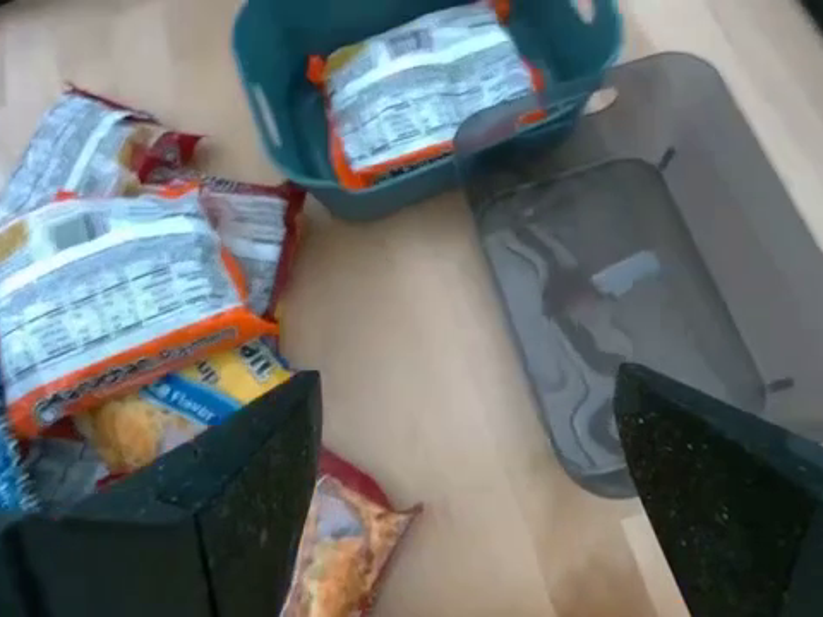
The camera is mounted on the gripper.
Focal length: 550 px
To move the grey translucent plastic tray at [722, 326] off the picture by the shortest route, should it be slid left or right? right
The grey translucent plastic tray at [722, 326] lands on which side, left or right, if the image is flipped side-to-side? left
